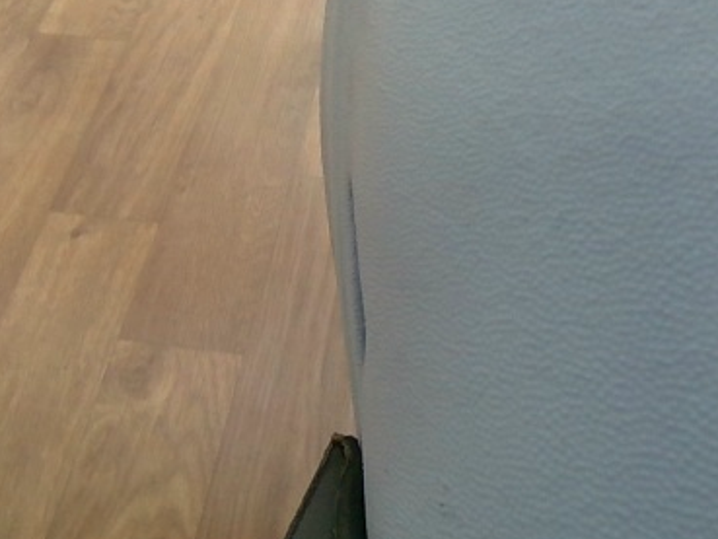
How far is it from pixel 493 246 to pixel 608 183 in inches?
0.41

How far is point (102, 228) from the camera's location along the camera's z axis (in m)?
0.68

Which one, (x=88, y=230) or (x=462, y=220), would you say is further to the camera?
(x=88, y=230)

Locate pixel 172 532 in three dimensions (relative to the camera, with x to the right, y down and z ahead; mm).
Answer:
(-127, 178, 512)

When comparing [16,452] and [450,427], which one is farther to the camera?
[16,452]

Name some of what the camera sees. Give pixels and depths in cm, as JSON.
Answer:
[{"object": "pale blue-white slide sandal", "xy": [635, 267], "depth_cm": 6.4}]

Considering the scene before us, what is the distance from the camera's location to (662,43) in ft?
0.21

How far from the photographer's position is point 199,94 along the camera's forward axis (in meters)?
0.77

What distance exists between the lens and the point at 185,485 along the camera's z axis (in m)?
0.53

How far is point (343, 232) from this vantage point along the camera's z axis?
8.6 centimetres

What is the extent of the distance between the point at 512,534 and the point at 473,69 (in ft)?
0.13

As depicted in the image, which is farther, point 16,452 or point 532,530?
point 16,452

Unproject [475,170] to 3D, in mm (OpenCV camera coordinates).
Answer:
(10, -9, 69)

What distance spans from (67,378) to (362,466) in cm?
55.5

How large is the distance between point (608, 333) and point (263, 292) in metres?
0.57

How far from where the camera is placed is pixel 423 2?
7.4 centimetres

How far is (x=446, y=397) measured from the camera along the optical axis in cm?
7.2

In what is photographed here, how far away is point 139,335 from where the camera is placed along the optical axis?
607 mm
